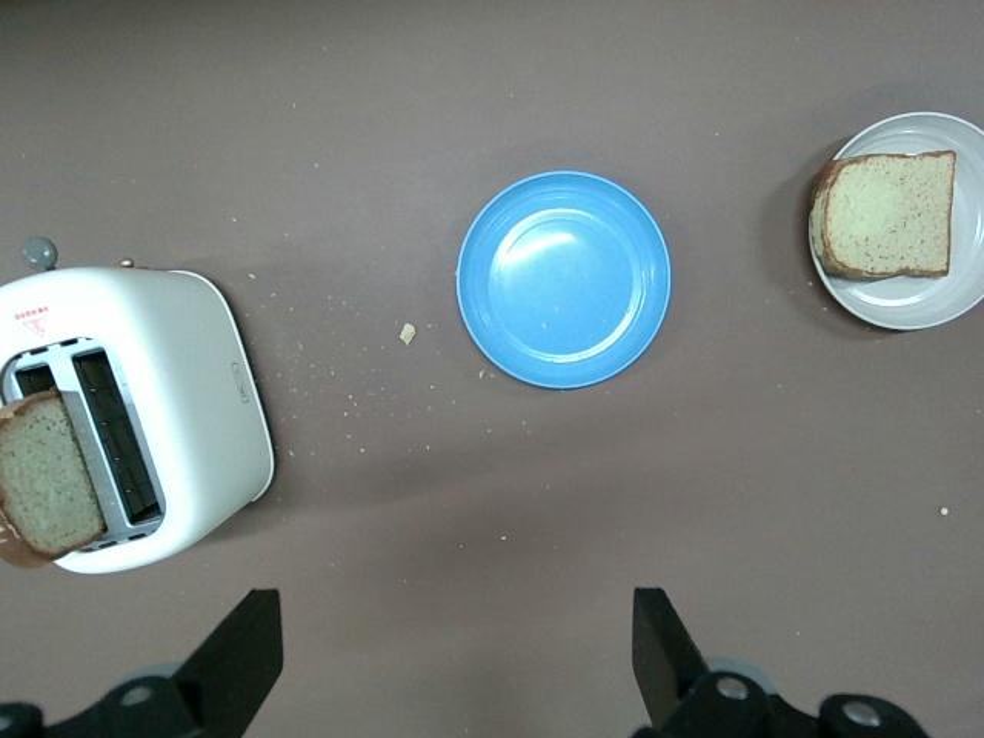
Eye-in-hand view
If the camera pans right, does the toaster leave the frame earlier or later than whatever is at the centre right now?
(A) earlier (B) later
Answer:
(A) earlier
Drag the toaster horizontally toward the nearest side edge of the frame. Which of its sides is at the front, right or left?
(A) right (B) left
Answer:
(B) left
